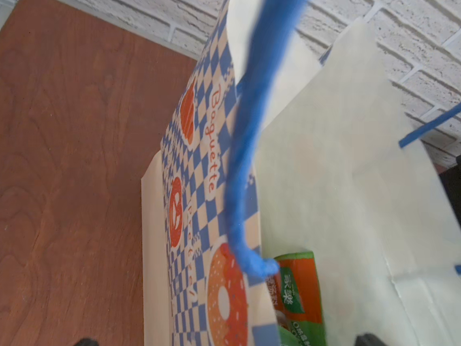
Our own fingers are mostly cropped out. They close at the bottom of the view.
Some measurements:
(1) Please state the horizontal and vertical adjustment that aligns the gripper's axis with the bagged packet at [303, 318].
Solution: Right: 2.9in / down: 5.4in
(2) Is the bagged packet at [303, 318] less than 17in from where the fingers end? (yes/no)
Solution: Yes
